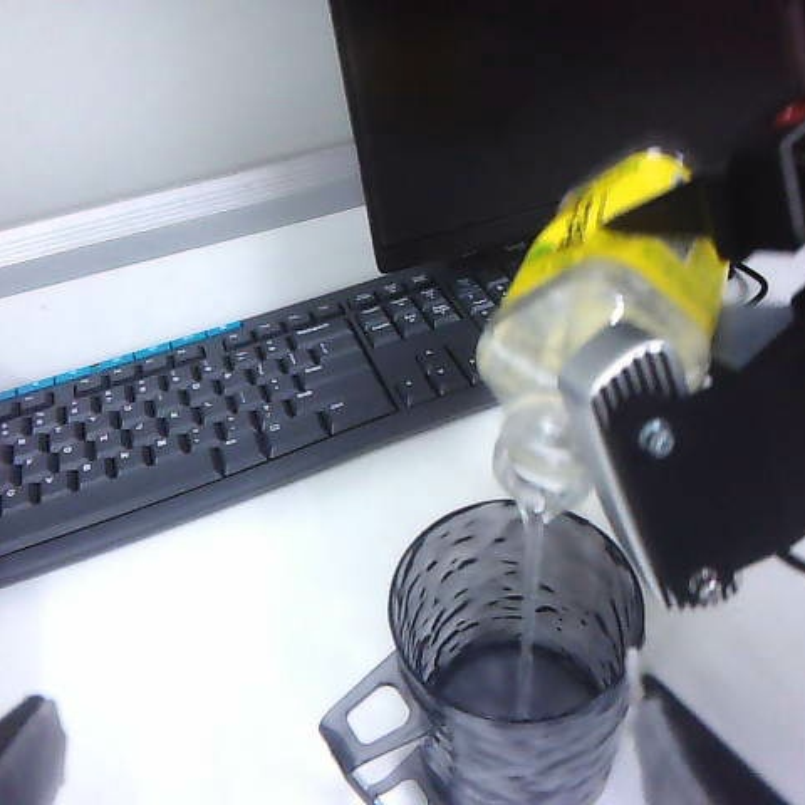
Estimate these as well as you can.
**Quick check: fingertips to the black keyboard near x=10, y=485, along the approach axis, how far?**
~26.1 cm.

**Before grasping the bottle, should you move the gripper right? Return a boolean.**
True

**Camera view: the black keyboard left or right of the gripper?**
Left.

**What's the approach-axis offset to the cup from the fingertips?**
~7.9 cm.

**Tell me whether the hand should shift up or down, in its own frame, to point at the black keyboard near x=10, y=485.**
Down.

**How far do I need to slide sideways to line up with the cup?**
3.0 cm to the right.

